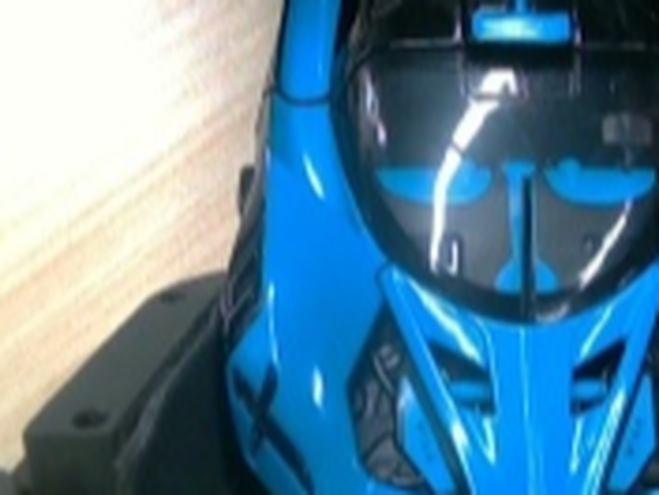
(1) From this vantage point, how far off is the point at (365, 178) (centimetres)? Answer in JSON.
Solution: {"result_cm": 8.8}
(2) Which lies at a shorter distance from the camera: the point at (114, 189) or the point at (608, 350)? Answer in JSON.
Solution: {"result": "point at (608, 350)"}
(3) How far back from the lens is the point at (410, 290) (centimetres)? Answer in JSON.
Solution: {"result_cm": 8.1}
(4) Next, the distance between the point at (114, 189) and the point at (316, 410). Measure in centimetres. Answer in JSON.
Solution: {"result_cm": 6.6}
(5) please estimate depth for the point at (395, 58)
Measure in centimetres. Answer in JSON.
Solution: {"result_cm": 9.0}
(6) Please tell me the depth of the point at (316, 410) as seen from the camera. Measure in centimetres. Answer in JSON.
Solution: {"result_cm": 7.7}
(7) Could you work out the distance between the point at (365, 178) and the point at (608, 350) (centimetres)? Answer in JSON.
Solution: {"result_cm": 3.1}
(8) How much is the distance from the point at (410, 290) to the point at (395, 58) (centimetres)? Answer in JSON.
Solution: {"result_cm": 2.7}
